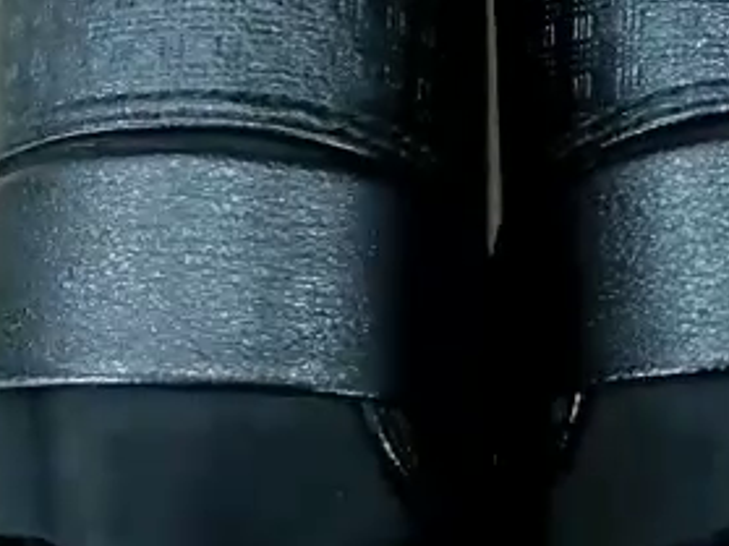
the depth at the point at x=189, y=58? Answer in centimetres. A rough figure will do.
That's 10 cm.
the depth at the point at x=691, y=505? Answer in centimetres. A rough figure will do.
That's 9 cm.
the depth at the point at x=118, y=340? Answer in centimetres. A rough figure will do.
That's 10 cm.
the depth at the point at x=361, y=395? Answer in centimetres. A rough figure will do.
That's 10 cm.
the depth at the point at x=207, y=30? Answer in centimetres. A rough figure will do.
That's 10 cm.
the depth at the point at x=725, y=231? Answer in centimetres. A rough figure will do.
That's 9 cm.
